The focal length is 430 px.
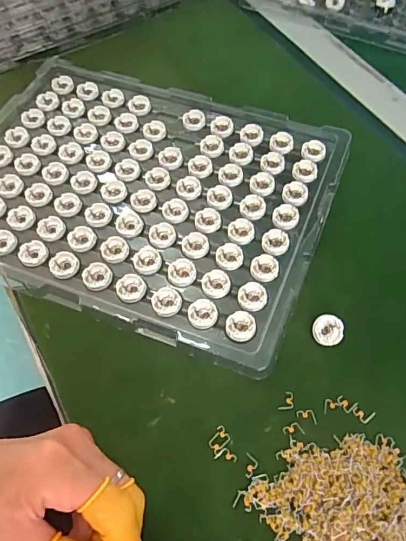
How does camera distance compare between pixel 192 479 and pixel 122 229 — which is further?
pixel 122 229

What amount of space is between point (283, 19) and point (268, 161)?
9.58 inches

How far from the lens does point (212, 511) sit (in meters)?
0.27

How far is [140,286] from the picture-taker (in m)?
0.35

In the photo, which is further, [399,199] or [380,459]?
[399,199]

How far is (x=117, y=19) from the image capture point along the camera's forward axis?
20.99 inches

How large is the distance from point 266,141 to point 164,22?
24.2cm

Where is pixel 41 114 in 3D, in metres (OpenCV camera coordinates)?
(-0.166, -0.162, 0.465)

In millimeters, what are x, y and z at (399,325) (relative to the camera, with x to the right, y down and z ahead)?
(156, 44, 329)

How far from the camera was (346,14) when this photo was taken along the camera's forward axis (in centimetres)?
53.3

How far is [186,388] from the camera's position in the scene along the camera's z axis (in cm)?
31.9

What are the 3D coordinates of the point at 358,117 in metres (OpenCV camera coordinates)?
(0.165, -0.162, 0.446)

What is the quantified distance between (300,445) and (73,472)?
0.500 ft

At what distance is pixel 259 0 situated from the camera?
0.55 metres

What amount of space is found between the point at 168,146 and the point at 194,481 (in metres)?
0.30

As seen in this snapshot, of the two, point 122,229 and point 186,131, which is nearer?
point 122,229

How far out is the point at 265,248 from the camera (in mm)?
362

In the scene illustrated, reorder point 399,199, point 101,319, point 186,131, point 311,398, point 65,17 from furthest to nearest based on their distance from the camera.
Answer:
point 65,17 → point 186,131 → point 399,199 → point 101,319 → point 311,398

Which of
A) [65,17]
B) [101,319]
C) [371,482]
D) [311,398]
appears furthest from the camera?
[65,17]

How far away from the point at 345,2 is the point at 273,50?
0.14 meters

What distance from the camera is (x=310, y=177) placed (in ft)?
1.30

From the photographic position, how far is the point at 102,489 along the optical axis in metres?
0.21
